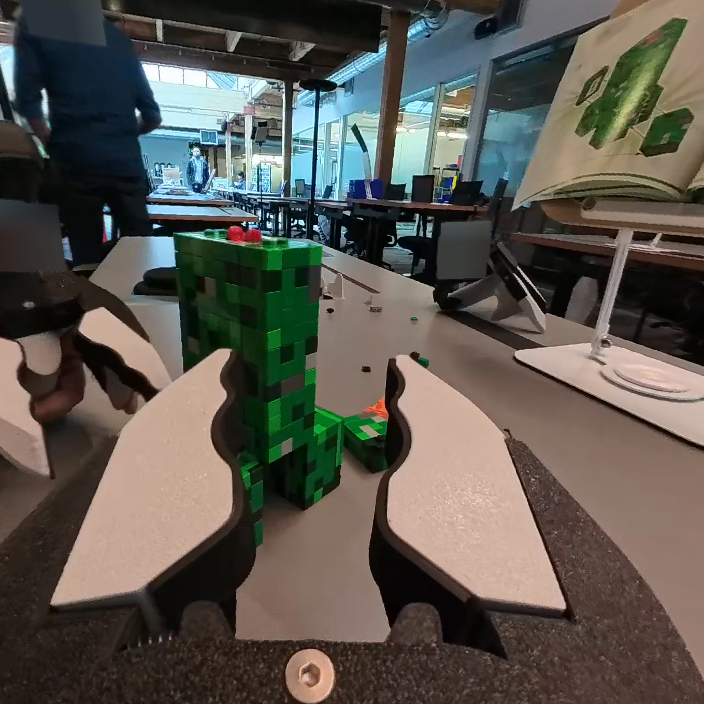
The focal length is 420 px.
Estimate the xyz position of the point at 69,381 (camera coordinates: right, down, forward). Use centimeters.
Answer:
(-19.9, 2.1, 27.7)

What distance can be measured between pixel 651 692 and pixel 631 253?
6.514 ft

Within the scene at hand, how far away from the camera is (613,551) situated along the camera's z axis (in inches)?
2.75

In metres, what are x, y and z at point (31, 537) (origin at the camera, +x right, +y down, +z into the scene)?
(-0.053, 0.031, 0.062)

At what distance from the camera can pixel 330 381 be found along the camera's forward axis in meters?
0.40

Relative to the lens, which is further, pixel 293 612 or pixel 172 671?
pixel 293 612

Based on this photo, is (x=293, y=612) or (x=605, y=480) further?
(x=605, y=480)

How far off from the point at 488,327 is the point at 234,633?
54.7 cm

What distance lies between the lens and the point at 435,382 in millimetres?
113

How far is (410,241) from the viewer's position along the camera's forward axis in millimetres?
4007

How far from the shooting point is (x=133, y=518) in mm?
68

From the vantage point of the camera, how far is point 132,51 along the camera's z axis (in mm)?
1670

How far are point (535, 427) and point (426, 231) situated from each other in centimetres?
427.1

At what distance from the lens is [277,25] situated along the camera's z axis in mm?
4826

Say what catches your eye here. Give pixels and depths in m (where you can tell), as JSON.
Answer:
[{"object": "instruction booklet", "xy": [657, 106], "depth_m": 0.393}, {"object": "orange brick separator", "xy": [377, 408]}]

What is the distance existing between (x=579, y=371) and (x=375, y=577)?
45.8 centimetres

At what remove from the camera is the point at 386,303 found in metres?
0.71

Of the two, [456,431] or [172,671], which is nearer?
[172,671]
